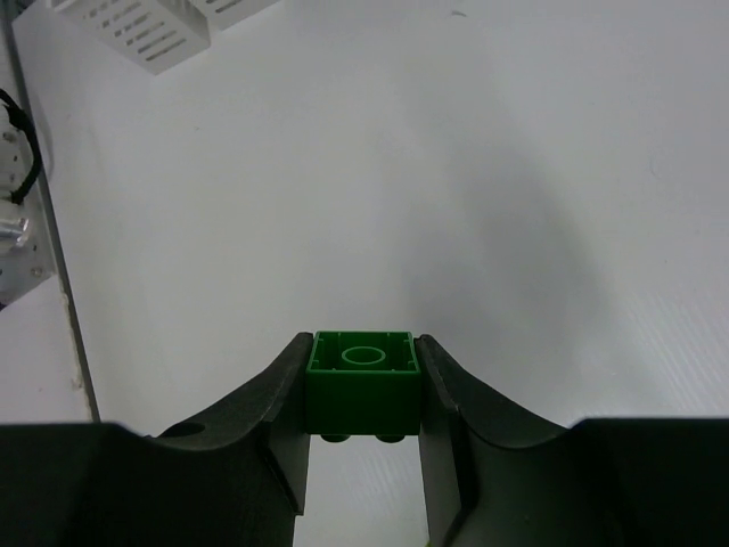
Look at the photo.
the spot at pixel <357, 59> depth: 38 cm.
which nearer the spot at pixel <681, 141> vs the spot at pixel <482, 488>: The spot at pixel <482, 488>.
camera-to-spot at pixel <148, 185> distance: 45 cm.
